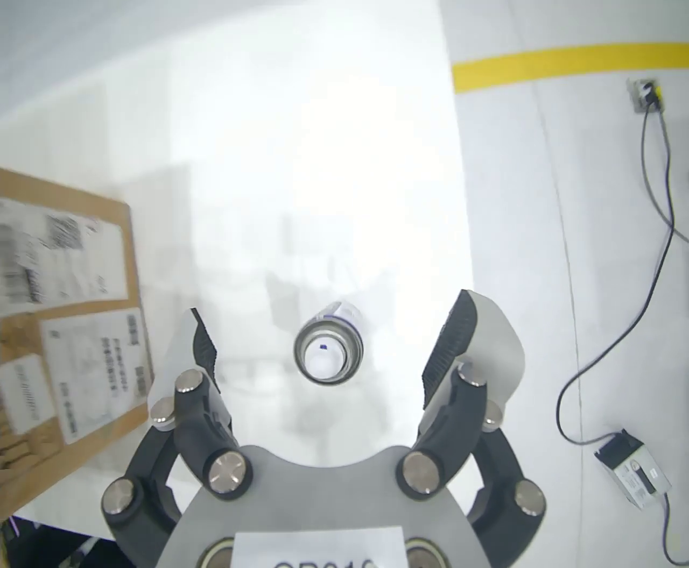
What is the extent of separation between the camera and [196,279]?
0.262 meters

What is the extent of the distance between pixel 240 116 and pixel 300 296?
18.4 centimetres

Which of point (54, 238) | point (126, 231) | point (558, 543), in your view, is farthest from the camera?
point (558, 543)

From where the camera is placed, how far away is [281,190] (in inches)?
9.69

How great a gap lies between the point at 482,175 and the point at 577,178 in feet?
0.884

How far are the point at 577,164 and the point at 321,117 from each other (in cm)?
84.4

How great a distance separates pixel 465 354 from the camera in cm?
8.0

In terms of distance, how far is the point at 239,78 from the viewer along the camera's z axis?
24.4cm

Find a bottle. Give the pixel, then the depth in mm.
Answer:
(328, 360), 140 mm

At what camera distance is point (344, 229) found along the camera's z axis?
24.2cm

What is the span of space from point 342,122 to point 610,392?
3.463 feet

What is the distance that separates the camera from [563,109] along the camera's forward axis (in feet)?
2.240

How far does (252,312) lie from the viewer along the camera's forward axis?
25.7 cm

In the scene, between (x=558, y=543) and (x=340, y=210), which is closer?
(x=340, y=210)

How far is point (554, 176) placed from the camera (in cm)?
69.5

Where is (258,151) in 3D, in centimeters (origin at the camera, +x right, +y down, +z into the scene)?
(-7.6, -12.3, 24.6)

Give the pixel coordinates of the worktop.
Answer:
(323, 161)

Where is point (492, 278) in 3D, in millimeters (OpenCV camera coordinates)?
(441, -4, 735)
